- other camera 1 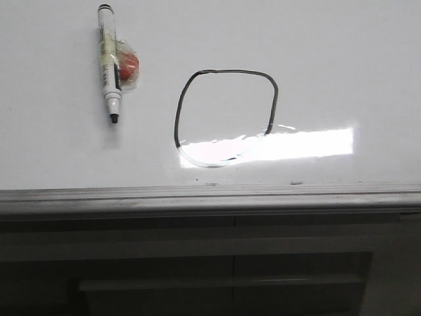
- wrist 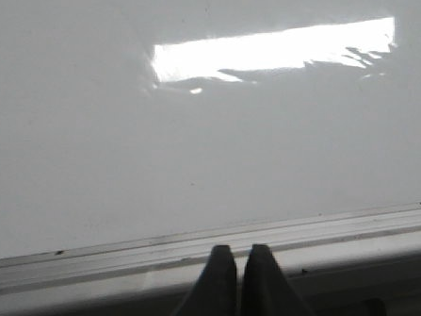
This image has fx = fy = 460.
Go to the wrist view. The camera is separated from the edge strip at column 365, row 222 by 18.4 cm.
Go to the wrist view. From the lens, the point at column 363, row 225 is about 18.3 cm away.
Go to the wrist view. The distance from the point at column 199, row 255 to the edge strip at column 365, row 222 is 6.7 cm.
